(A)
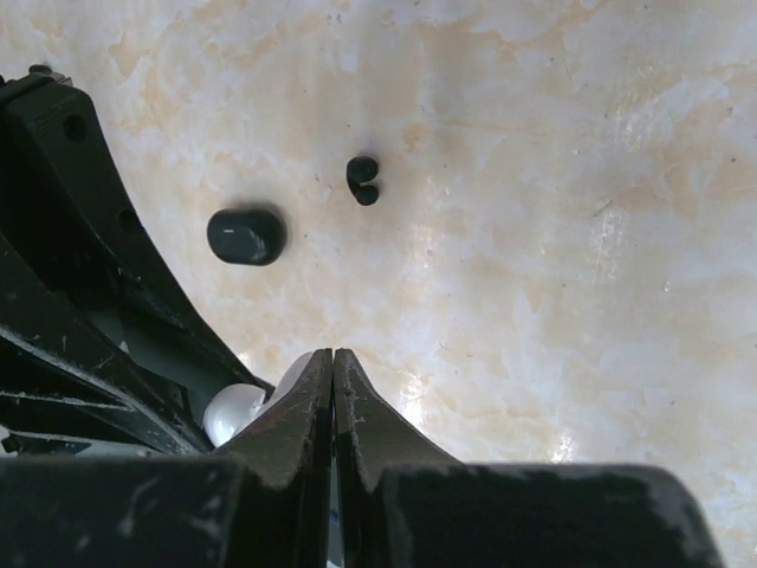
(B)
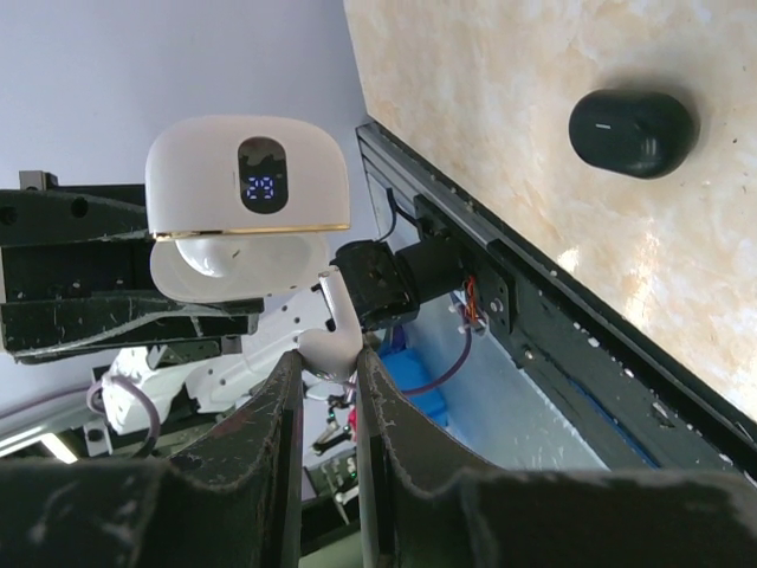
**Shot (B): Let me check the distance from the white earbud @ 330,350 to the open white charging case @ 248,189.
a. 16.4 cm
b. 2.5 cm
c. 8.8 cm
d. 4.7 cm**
d

